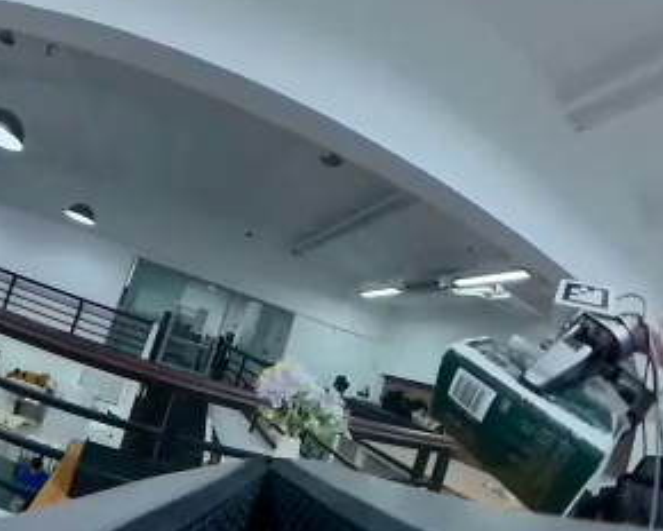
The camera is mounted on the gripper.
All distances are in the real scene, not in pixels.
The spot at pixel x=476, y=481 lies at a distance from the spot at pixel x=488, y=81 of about 2.5 m.
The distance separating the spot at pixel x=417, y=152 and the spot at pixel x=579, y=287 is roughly 1.4 m.
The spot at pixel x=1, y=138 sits 2.1 m from the camera.
